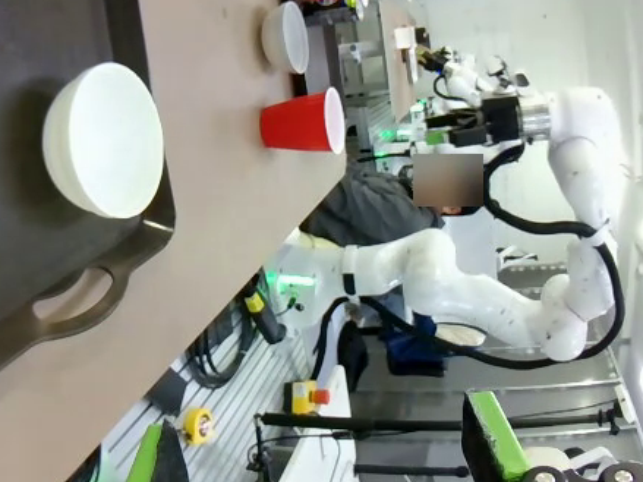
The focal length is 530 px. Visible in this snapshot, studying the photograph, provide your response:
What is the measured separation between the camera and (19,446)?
0.309 metres

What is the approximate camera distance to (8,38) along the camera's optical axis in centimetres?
30.3

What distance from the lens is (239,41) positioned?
69.4 centimetres

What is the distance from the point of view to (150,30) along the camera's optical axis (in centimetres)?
48.2

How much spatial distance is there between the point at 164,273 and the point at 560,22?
4.873 m

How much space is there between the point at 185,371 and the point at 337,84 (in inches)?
27.66

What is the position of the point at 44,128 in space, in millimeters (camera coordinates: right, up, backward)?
(-185, 74, -317)

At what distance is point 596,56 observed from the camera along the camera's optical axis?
411.3 centimetres

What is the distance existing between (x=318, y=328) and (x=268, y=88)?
0.806 m

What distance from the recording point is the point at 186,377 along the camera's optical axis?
80.2cm

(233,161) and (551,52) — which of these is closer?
(233,161)

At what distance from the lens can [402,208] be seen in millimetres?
2122

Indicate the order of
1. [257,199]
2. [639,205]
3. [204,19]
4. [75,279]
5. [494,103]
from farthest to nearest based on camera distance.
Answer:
1. [639,205]
2. [494,103]
3. [257,199]
4. [204,19]
5. [75,279]

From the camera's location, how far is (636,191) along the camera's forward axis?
11.916 ft

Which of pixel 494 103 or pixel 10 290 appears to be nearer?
pixel 10 290

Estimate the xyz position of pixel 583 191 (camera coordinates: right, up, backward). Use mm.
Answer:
(446, 80, -827)

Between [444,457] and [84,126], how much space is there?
3.640m

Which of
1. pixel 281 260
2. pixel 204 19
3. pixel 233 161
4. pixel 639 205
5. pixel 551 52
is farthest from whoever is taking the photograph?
pixel 551 52

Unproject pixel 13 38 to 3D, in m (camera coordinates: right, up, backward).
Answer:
(-0.213, 0.139, -0.307)

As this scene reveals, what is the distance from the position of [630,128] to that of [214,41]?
3.999 meters

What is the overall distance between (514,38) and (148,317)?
4.800 m

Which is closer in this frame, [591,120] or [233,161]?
[233,161]

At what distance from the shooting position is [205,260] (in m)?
0.595
